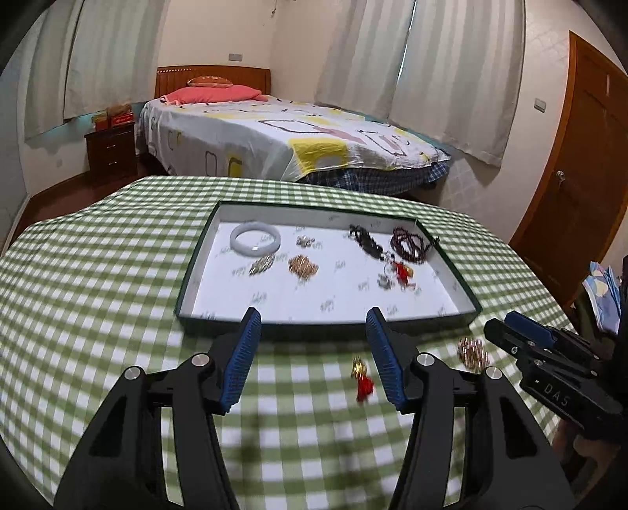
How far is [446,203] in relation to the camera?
1645mm

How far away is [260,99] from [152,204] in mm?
2067

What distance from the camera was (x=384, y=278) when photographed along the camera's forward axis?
0.310 m

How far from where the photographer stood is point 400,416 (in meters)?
0.167

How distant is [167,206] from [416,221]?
0.450m

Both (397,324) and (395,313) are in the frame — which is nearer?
(397,324)

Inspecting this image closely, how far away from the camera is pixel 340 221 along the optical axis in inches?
15.06

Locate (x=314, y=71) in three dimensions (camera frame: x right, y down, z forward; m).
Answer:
(0.004, -1.856, 1.977)

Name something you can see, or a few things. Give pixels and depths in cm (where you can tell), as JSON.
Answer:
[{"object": "red-and-gold charm", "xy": [362, 377], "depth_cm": 19.1}, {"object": "bed", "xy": [283, 137], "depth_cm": 58.1}, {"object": "gold chain", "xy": [303, 266]}, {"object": "gold bead bracelet", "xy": [473, 353]}, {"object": "dark nightstand", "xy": [112, 151]}, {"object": "white bangle", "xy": [255, 238]}]

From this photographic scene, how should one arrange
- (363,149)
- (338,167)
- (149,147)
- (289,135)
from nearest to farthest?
(289,135) < (338,167) < (363,149) < (149,147)

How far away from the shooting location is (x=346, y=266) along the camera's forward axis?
1.049ft

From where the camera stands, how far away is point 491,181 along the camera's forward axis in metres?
1.339

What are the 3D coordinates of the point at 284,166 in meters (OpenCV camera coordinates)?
(-0.075, -0.213, 0.570)

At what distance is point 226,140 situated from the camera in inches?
27.78

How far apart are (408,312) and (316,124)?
2.907 ft

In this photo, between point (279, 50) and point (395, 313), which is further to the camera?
point (279, 50)

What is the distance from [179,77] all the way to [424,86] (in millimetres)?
2186

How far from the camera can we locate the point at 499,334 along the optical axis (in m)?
0.140
